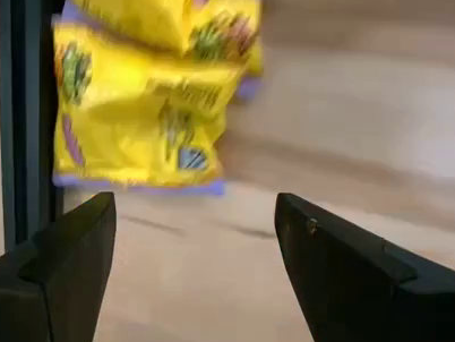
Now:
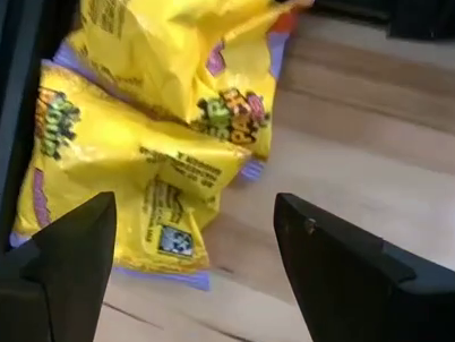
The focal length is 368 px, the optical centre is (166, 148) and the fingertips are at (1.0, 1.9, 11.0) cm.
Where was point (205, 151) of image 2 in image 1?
[202, 78]
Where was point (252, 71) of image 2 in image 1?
out of view
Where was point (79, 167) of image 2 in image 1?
[98, 107]
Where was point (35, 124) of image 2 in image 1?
[55, 76]
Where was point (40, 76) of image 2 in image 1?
[52, 32]
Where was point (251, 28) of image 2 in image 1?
out of view
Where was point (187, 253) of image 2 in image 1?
[202, 166]
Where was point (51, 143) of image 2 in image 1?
[71, 90]
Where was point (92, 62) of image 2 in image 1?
[93, 12]
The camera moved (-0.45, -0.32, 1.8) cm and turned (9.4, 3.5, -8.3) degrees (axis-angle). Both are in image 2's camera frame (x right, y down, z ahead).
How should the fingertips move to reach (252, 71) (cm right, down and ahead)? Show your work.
In image 1: out of view, so can't triangulate
Estimated depth ≈ 10.2 cm
Right of the camera = (x − centre x) × depth / focal length = (252 − 166) × 10.2 / 368 = 2.4 cm
Down from the camera = (y − centre y) × depth / focal length = (71 − 148) × 10.2 / 368 = -2.1 cm
From the fingertips = (right, down, depth) − fingertips = (2.4, -2.1, 10.2) − (1.0, 1.9, 11.0) = (1.4, -4.0, -0.8) cm
Is that point where the fingertips would close? no
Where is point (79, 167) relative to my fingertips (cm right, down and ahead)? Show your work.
In image 1: (98, 107)
Lens distortion: small
Corrected for the turn = (98, 107) rotated by (-9.4, -3.5, 8.3) degrees = (77, 156)
Parallax in y = 156 − 167 = -11 px
Pixels from centre = 156 − 148 = 8 px
Depth = (focal length × move down − pixels from centre × move ahead) / parallax = (368 × (-0.32) − 8 × 1.8) / (-11) = (-117.76 − 14.4) / (-11) = -132.16 / (-11) = 12.0 cm
Right of the camera = (x − centre x) × depth / focal length = (79 − 166) × 12.0 / 368 = -2.8 cm
Down from the camera = (y − centre y) × depth / focal length = (167 − 148) × 12.0 / 368 = 0.6 cm
From the fingertips = (right, down, depth) − fingertips = (-2.8, 0.6, 12.0) − (1.0, 1.9, 11.0) = (-3.8, -1.3, 1.0) cm
Is that point where the fingertips would close? maybe
